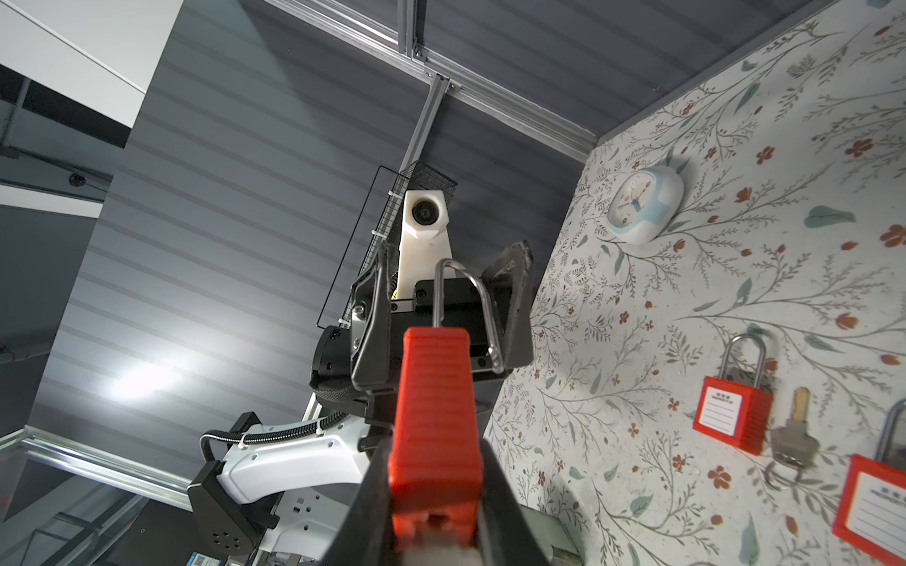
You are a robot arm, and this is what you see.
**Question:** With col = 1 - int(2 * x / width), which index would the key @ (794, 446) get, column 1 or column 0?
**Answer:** Column 0.

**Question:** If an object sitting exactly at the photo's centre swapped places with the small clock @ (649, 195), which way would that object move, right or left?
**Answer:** Right.

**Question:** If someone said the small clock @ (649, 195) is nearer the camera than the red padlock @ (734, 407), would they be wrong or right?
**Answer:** Wrong.

